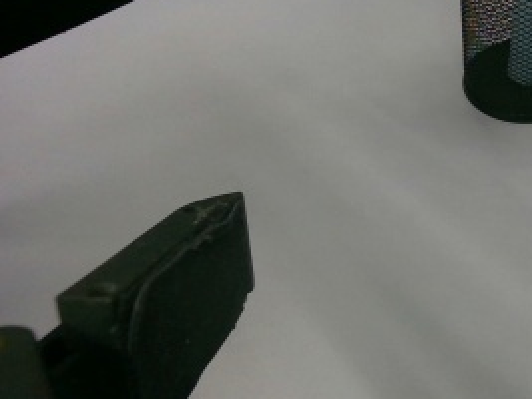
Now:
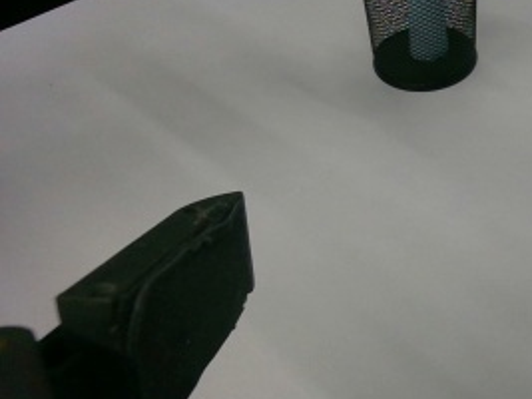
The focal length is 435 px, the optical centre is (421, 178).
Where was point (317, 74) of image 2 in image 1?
[397, 90]
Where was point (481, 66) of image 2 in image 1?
out of view
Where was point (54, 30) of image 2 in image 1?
[136, 22]
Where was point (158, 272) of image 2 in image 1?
on the gripper
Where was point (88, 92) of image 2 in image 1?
[161, 93]
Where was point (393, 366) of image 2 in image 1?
out of view
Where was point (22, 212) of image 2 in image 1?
[90, 226]
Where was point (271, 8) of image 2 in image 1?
[350, 7]
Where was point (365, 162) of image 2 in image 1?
[448, 207]
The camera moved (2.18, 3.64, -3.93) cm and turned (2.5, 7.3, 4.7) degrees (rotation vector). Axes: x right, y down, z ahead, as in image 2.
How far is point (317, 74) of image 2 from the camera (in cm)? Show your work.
Same point in image 1: (397, 90)
Lens distortion: small
Corrected for the turn = (397, 90) rotated by (-2.5, -7.3, -4.7) degrees = (335, 113)
Shift in y = 113 - 74 = 39 px
Pixels from centre = 113 - 178 = -65 px
Depth = (focal length · move down - pixels from centre · move ahead) / shift = (435 · 3.64 - (-65) · (-3.93)) / 39 = (1583.4 - 255.45) / 39 = 1327.95 / 39 = 34.1 cm
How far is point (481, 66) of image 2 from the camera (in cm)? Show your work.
Same point in image 1: out of view, so can't triangulate
Depth ≈ 33.7 cm
